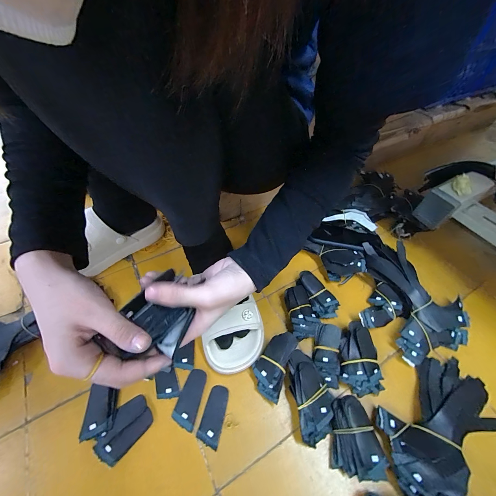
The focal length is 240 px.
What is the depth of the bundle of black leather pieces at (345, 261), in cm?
50.8
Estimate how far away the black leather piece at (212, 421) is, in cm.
35.2
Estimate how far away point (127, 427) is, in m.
0.33
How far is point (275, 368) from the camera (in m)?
0.37
